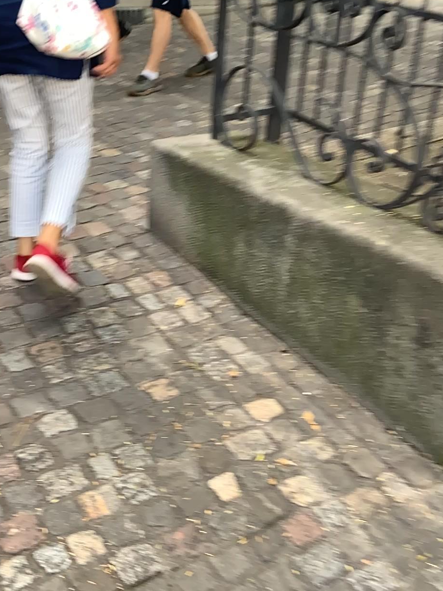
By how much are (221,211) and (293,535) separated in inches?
48.9

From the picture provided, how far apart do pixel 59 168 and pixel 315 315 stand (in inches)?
39.4

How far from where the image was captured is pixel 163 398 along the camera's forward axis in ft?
7.46

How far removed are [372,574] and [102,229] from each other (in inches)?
71.7

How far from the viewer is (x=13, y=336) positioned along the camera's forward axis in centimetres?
246

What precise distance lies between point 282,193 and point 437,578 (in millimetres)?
1240

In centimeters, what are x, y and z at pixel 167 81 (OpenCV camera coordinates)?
(-35, -139, 490)

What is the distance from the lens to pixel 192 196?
288 cm

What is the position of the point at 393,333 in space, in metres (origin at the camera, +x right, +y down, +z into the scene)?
(0.49, 0.11, 2.16)

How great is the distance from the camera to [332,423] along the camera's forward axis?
226cm

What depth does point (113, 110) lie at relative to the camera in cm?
444

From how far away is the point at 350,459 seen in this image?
2.12m

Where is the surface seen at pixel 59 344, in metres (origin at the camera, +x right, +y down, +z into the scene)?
(-0.51, 0.15, 2.45)

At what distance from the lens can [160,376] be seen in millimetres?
2356

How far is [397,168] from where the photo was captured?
8.41 feet

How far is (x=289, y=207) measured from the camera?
2391 millimetres

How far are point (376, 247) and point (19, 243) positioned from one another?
120cm

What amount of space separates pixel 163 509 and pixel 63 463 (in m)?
0.30
